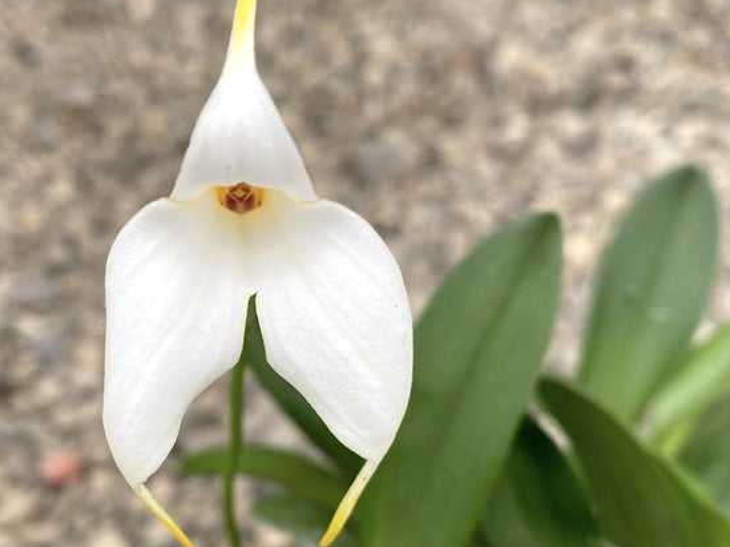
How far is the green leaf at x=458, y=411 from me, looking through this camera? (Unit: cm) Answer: 23.3
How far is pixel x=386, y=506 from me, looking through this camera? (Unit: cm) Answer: 23.3
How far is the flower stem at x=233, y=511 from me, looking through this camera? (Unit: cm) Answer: 21.9
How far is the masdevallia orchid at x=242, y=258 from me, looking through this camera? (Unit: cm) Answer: 18.3
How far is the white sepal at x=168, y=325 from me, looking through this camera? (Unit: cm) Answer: 17.7
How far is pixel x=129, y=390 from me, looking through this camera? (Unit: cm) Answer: 17.5
